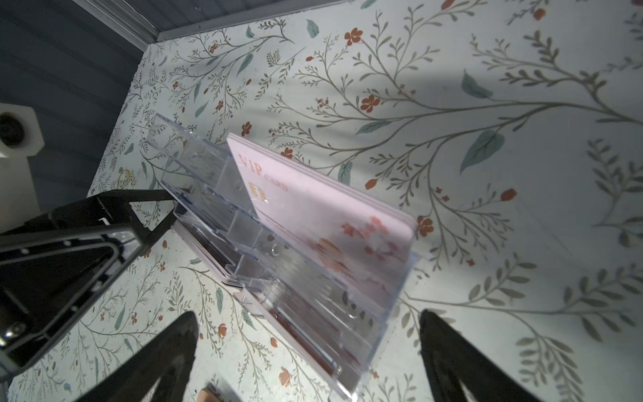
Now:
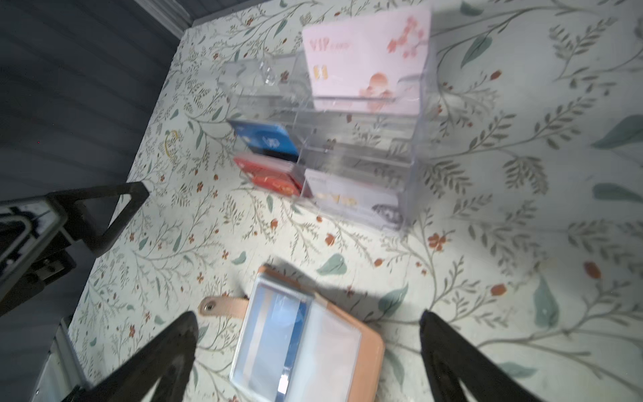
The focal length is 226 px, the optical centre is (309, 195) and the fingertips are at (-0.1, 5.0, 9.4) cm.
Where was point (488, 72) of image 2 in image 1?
[498, 187]
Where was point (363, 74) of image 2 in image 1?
[310, 228]
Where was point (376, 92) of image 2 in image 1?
[328, 255]
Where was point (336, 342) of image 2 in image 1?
out of view
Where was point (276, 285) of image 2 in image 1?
out of view
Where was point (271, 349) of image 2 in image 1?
out of view
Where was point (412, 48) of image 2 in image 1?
[378, 251]
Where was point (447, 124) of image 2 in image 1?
[440, 253]
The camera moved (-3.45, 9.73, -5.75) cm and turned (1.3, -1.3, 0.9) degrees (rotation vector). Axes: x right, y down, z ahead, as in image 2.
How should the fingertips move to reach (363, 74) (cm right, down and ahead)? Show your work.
In image 1: (310, 228)
Lens distortion: small
Without the rotation = (310, 228) rotated by (-1.3, 1.3, -0.9) degrees = (316, 233)
Disparity in y = 233 - 74 = 159 px
Pixels from centre = 233 - 195 = 38 px
Depth = (focal length * move down - pixels from centre * move ahead) / disparity = (226 * 9.73 - 38 * (-5.75)) / 159 = (2198.98 - (-218.5)) / 159 = 2417.48 / 159 = 15.2 cm
Right of the camera ≈ 3.7 cm
Down from the camera ≈ -7.7 cm
Offset = (right, down, depth) - fingertips = (3.7, -7.7, 15.2) - (-0.1, 5.0, 9.4) = (3.8, -12.7, 5.8) cm
Between the fingers? no
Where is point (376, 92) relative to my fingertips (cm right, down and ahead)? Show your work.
In image 1: (328, 255)
Lens distortion: small
Without the rotation = (328, 255) rotated by (-1.3, 1.3, -0.9) degrees = (334, 260)
Disparity in y = 260 - 92 = 168 px
Pixels from centre = 260 - 195 = 65 px
Depth = (focal length * move down - pixels from centre * move ahead) / disparity = (226 * 9.73 - 65 * (-5.75)) / 168 = (2198.98 - (-373.75)) / 168 = 2572.73 / 168 = 15.3 cm
Right of the camera ≈ 4.5 cm
Down from the camera ≈ -6.6 cm
Offset = (right, down, depth) - fingertips = (4.5, -6.6, 15.3) - (-0.1, 5.0, 9.4) = (4.6, -11.6, 5.9) cm
Between the fingers? no
